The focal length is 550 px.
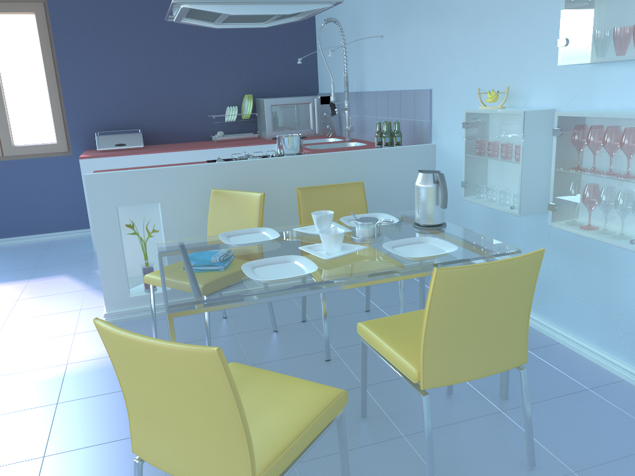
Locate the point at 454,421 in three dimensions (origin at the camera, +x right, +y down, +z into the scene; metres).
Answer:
(0.48, 0.64, 1.93)

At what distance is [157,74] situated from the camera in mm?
4766

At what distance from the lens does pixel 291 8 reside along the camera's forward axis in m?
2.88

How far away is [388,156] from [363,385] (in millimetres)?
1654

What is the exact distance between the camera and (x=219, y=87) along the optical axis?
4.95m

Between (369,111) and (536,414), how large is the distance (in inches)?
107

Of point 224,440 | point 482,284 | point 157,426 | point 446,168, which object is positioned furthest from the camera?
point 446,168

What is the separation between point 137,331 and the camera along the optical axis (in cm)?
282

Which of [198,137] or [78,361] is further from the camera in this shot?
[198,137]

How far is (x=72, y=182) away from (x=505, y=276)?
4252 millimetres

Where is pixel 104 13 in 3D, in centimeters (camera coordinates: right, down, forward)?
(-176, -185, 453)

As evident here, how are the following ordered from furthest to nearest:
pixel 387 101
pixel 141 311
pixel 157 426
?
pixel 387 101, pixel 141 311, pixel 157 426

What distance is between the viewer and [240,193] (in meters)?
2.65

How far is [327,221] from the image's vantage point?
85.3 inches

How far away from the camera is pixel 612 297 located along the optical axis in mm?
2158

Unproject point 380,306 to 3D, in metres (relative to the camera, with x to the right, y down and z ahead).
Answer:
(0.34, 0.37, 2.98)

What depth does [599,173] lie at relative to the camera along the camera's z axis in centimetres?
194

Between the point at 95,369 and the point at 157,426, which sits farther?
the point at 95,369

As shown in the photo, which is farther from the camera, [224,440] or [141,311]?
[141,311]

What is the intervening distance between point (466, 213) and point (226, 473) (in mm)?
2279

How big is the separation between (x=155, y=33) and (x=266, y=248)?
11.2ft

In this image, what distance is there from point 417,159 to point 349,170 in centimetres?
44

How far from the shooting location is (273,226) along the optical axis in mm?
3103
